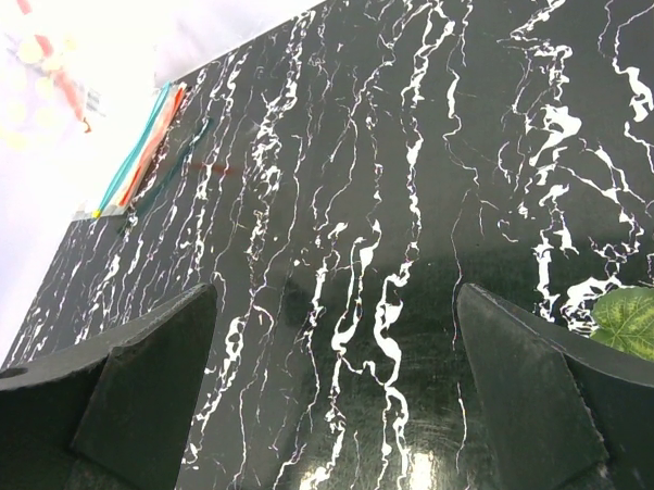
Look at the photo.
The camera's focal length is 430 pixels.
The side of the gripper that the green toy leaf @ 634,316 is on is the right.
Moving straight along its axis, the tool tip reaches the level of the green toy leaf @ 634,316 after 3.6 cm.
